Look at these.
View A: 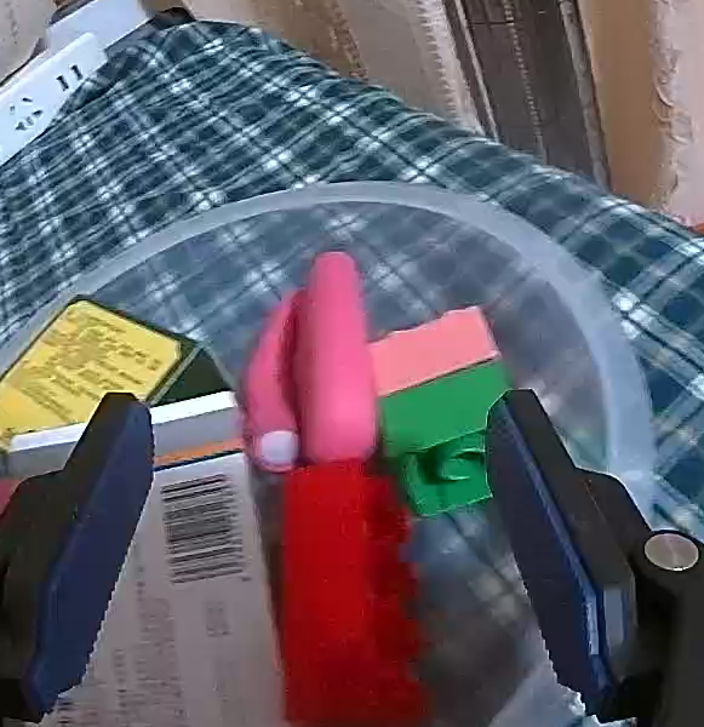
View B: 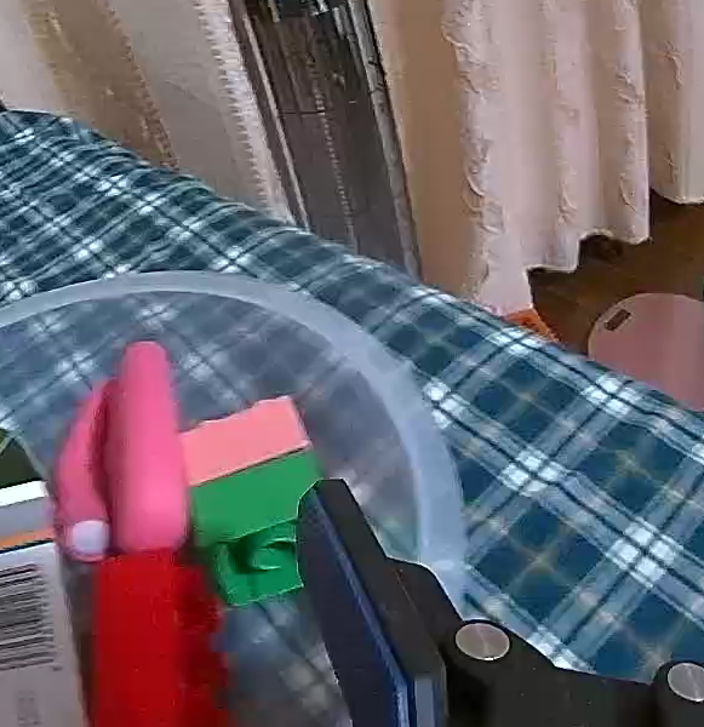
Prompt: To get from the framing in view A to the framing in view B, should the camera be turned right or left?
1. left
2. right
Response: 2. right

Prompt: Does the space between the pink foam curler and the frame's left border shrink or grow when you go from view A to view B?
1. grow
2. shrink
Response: 2. shrink

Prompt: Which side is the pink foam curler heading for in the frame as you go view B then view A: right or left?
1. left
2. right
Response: 2. right

